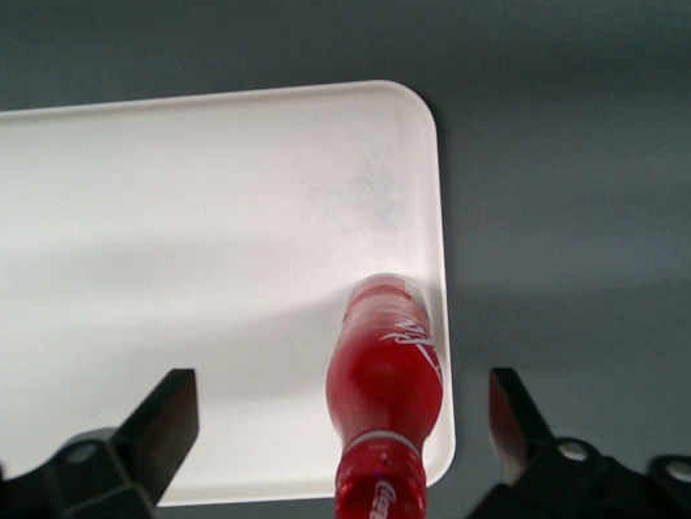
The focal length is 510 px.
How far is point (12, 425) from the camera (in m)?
0.34
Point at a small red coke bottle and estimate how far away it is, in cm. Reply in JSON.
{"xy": [385, 396], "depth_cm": 18.9}
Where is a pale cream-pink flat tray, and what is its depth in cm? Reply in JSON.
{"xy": [141, 271], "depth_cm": 32.9}
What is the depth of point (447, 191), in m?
0.32
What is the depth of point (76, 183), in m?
0.32
